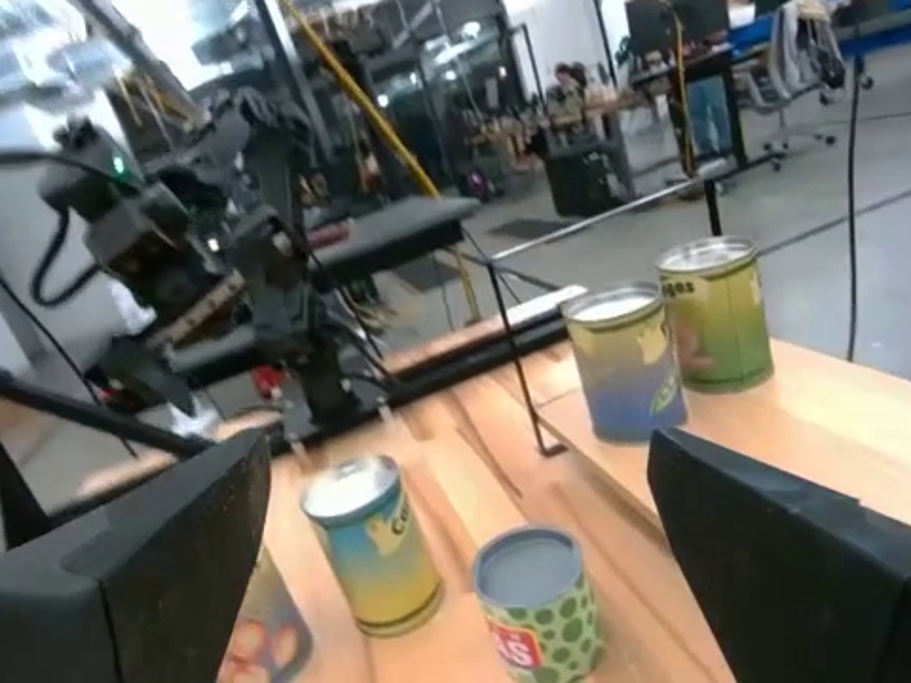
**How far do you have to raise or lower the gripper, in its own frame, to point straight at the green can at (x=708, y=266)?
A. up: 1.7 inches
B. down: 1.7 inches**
B. down: 1.7 inches

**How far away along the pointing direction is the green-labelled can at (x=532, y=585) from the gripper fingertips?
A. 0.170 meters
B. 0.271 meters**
A. 0.170 meters

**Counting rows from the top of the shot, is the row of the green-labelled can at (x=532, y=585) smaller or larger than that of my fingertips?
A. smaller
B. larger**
B. larger

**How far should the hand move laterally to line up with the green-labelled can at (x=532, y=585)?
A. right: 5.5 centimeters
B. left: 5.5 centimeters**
A. right: 5.5 centimeters

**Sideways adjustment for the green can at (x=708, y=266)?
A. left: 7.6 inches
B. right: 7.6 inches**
B. right: 7.6 inches

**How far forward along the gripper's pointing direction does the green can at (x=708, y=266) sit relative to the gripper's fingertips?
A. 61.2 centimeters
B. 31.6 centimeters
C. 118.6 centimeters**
B. 31.6 centimeters

